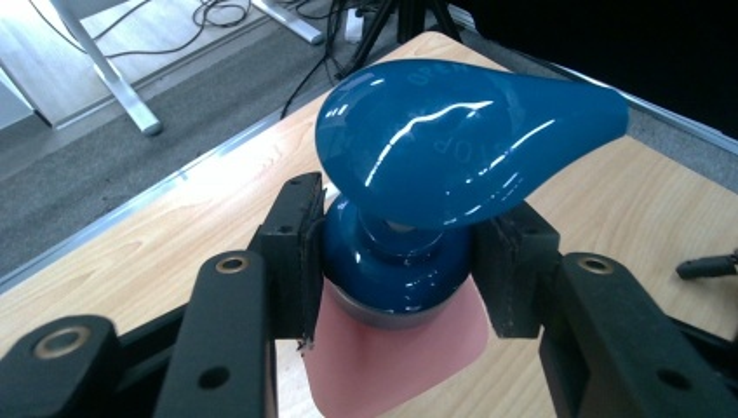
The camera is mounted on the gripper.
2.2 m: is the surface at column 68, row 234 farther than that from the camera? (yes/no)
no
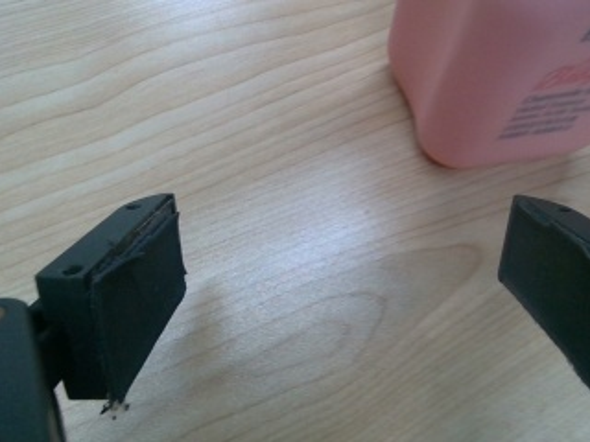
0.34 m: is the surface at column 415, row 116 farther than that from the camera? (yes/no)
no
